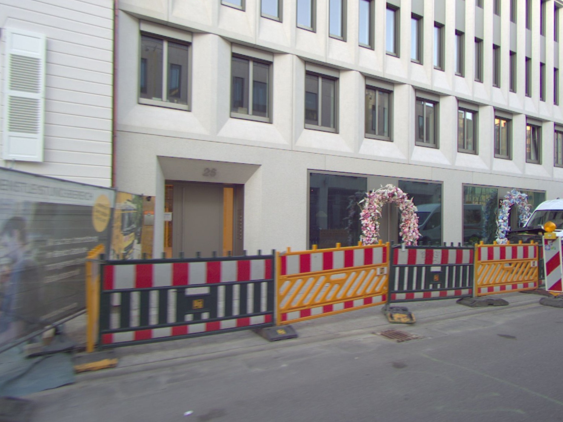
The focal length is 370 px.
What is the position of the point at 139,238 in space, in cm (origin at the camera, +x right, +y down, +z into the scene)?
(-365, 69, 961)

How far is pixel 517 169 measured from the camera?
18030mm

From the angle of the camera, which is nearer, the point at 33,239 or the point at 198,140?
the point at 33,239

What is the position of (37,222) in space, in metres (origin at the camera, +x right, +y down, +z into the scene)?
(-2.79, 0.13, 4.29)

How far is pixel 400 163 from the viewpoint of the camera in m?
14.2

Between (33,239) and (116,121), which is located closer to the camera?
(33,239)

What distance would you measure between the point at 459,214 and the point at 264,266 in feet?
44.2

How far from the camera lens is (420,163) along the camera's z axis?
14.8 meters

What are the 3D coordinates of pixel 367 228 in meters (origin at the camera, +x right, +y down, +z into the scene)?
(2.97, 0.58, 12.75)

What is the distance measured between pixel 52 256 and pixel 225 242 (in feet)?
7.02

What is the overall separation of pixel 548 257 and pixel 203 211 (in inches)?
358

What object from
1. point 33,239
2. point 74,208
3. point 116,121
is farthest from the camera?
point 116,121

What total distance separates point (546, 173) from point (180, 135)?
18.9 m

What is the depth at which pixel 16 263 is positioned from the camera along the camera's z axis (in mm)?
3939

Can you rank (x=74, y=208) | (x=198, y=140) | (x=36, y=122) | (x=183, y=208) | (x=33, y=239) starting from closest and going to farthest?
1. (x=33, y=239)
2. (x=74, y=208)
3. (x=36, y=122)
4. (x=198, y=140)
5. (x=183, y=208)

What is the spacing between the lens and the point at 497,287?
743 cm

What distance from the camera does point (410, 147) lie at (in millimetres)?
14606

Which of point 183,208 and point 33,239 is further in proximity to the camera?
point 183,208

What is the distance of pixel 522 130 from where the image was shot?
1834cm

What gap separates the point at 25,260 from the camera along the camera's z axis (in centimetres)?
413

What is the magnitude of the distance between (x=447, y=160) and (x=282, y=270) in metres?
12.9

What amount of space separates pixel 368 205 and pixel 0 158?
10.3 meters

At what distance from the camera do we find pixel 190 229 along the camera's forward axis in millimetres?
11718
